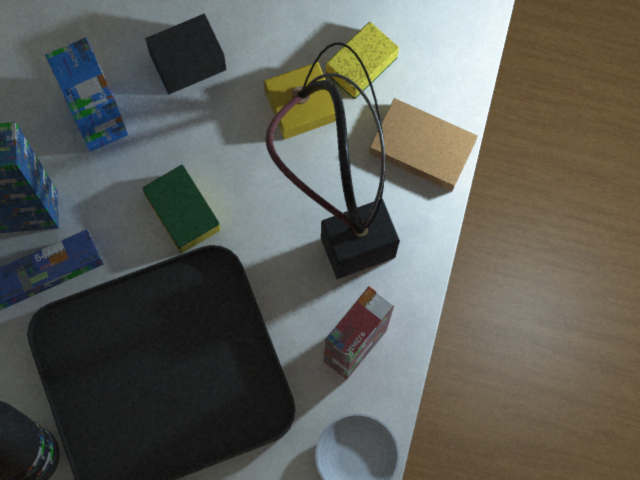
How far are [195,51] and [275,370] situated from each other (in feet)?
1.534

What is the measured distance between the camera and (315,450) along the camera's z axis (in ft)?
6.113

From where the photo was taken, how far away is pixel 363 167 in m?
1.993

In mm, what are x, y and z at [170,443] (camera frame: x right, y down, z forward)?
(-204, 278, 1887)

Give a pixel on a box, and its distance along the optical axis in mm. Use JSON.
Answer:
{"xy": [357, 332], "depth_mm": 1755}

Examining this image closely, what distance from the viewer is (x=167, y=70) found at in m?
1.960

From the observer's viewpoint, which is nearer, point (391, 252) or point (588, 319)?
point (391, 252)

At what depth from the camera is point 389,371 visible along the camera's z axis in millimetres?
1918

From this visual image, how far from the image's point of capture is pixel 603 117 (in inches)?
105.61

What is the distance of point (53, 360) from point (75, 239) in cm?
17.1

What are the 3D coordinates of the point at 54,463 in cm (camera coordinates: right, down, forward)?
(-35.7, 30.0, 185.5)

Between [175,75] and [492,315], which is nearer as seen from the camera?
[175,75]

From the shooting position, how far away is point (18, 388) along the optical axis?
6.257 ft

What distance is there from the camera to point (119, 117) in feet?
6.313

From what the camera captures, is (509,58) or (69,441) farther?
(509,58)

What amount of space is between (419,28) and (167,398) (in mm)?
658

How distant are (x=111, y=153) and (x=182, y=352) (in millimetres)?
311

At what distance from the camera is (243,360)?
75.48 inches
